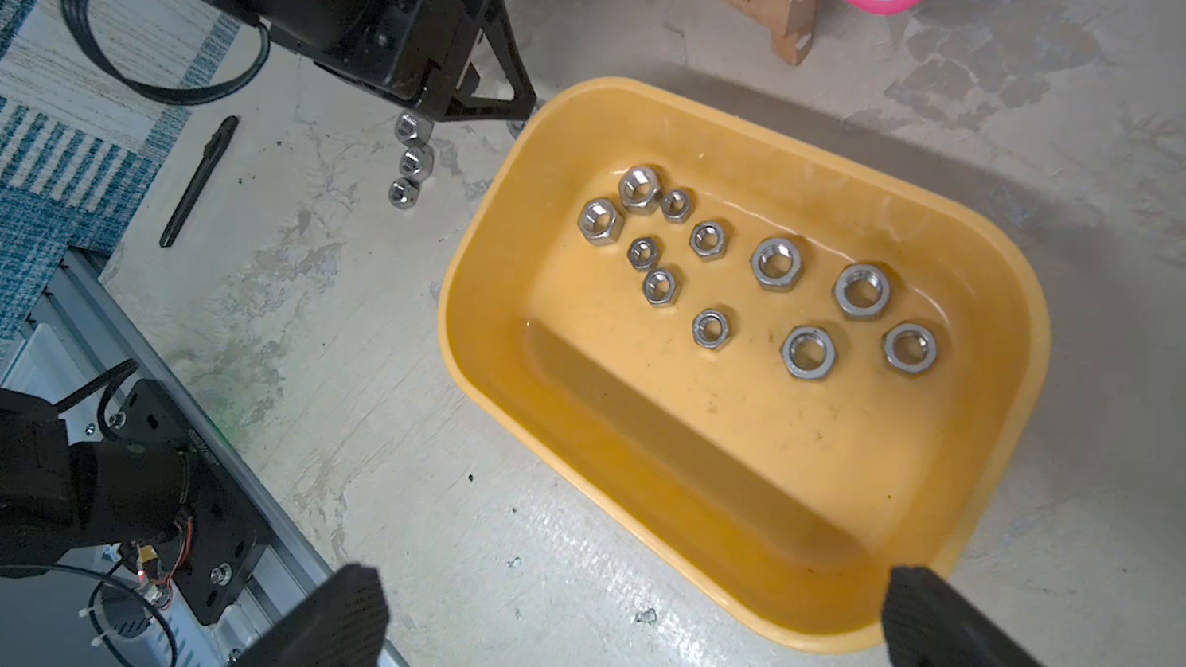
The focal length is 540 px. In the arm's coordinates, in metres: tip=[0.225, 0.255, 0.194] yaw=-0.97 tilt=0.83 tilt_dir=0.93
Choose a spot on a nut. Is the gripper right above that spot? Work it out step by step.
Nut: at (602, 219)
Spot straight below the gripper: (764, 528)
Error right in the image ≈ -0.086 m
Error up in the image ≈ 0.162 m
Image right, in the arm's axes = (cos(yaw), sin(yaw)) = (cos(-0.97), sin(-0.97)) = (0.565, -0.825)
Image up, in the arm's axes = (-sin(yaw), cos(yaw)) = (0.825, 0.565)
Move = error right × image right + error up × image up = -0.086 × (0.565, -0.825) + 0.162 × (0.825, 0.565) = (0.085, 0.162) m
New position = tip + move = (0.225, 0.255) + (0.085, 0.162) = (0.310, 0.417) m
Distance to move = √(0.085² + 0.162²) = 0.183 m
Lined up (within 0.02 m)? 0.183 ≥ 0.02, so no
